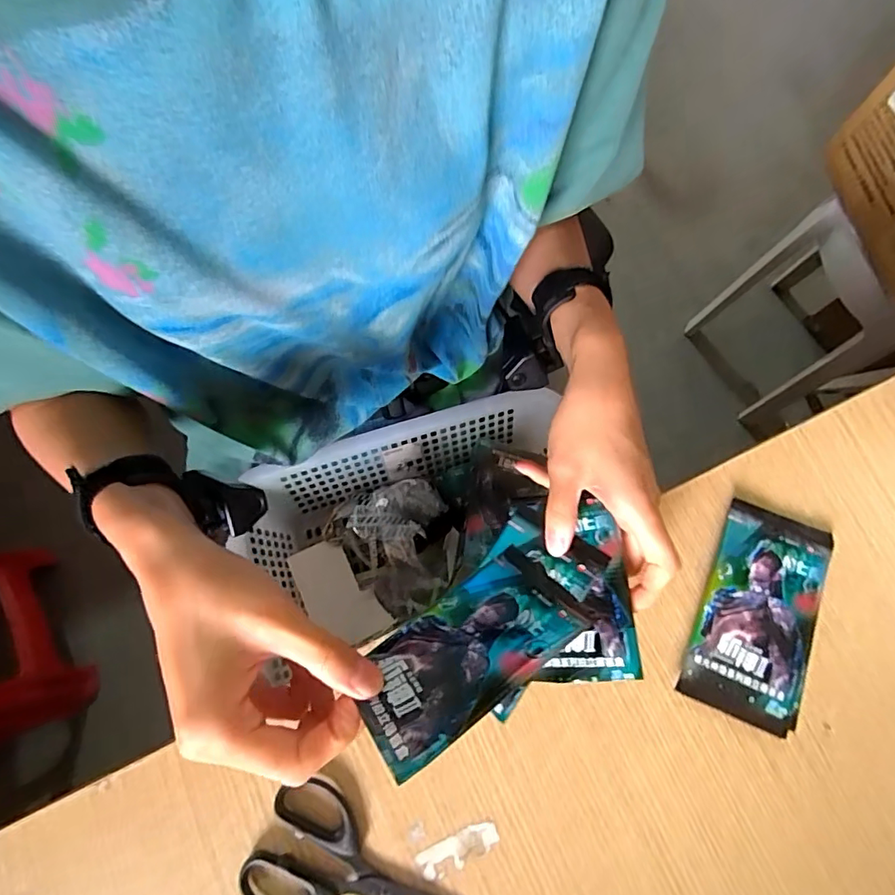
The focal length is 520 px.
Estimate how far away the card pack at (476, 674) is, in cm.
26.2
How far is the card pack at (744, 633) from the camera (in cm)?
35.3
